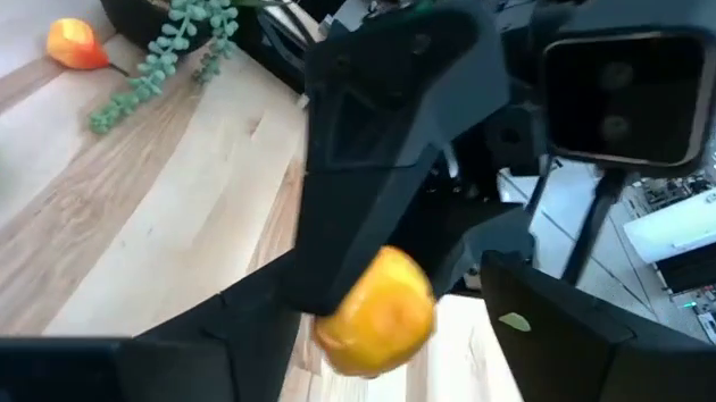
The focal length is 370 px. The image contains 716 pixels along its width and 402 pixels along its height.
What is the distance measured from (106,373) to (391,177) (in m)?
0.060

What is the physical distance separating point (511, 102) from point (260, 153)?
0.267 metres

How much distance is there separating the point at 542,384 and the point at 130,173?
0.907 ft

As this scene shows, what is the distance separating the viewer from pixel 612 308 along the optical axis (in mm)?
69

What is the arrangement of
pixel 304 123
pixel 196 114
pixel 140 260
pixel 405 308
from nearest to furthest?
pixel 405 308, pixel 140 260, pixel 196 114, pixel 304 123

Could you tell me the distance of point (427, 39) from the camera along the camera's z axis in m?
0.094

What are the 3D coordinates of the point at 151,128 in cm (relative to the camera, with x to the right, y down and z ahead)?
(-16.1, -5.6, 28.7)

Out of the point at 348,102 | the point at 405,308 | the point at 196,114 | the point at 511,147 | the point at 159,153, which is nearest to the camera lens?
the point at 405,308

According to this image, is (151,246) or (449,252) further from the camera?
(151,246)

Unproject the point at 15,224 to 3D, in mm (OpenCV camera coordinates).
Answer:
(-189, 13, 203)

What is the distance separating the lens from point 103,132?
0.854 ft

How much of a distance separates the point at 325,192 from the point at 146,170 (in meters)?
0.233

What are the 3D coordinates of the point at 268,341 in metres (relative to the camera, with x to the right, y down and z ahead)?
(-0.018, 0.029, 0.076)

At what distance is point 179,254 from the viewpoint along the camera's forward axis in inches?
10.03

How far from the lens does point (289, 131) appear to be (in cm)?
39.5

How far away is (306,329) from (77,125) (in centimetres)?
21.9

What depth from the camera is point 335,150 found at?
9.4cm

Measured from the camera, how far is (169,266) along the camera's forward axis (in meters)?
0.246

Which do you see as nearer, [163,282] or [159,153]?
[163,282]

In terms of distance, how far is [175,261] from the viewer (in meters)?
0.250

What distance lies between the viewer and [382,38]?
9.9 centimetres

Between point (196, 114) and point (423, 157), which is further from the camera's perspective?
point (196, 114)

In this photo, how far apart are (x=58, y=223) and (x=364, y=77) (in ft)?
0.706
